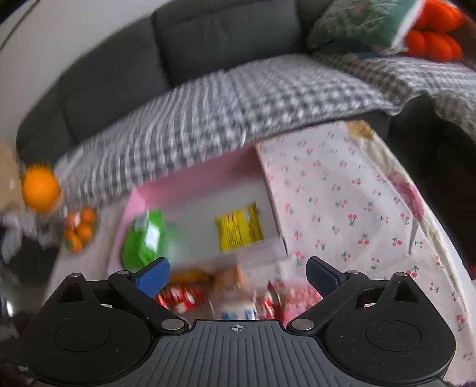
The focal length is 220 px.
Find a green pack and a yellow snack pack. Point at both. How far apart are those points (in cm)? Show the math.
Green pack: at (141, 247), depth ~ 29.1 cm
Yellow snack pack: at (238, 227), depth ~ 28.2 cm
Gap in the image plane ~ 14.2 cm
Depth gap = 29.1 - 28.2 = 0.9 cm
Total distance = sqrt(gap in the image plane**2 + depth gap**2) = sqrt(14.2**2 + 0.9**2) = 14.2 cm
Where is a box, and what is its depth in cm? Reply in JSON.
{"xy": [222, 184], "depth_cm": 38.6}
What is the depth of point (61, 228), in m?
0.383
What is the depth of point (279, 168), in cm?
36.9
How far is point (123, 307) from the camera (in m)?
0.067
